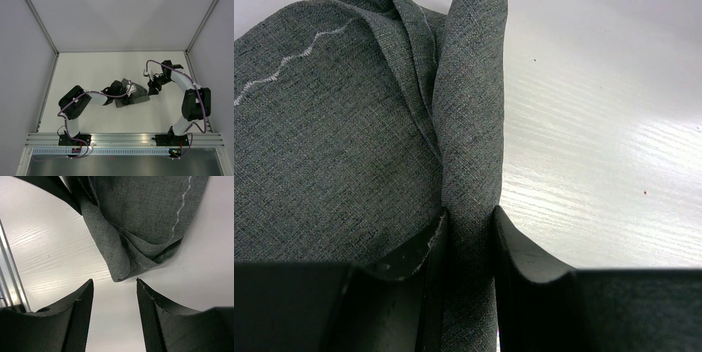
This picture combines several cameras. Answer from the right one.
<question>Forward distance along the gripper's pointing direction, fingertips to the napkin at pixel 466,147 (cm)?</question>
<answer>1.6 cm</answer>
